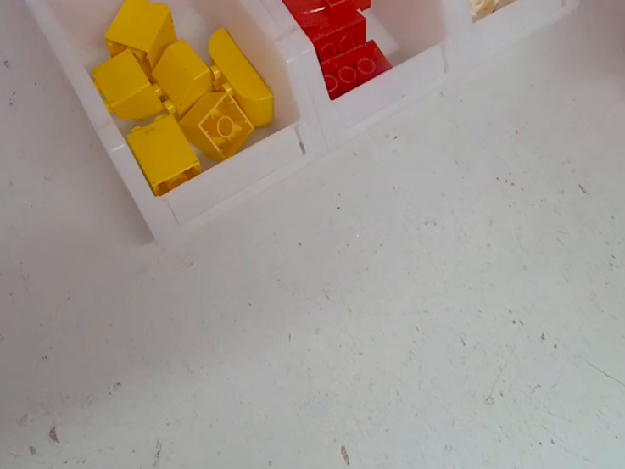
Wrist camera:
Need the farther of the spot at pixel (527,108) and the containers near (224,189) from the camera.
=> Farther: the spot at pixel (527,108)
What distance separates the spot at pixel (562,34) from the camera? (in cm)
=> Maybe 46.2 cm.
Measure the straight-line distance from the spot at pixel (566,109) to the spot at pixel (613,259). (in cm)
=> Best guess: 11.6 cm.
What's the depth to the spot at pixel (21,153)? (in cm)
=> I'd say 39.2 cm.
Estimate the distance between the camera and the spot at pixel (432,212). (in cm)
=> Somewhere near 39.6 cm.
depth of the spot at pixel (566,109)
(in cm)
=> Looks like 43.5 cm.
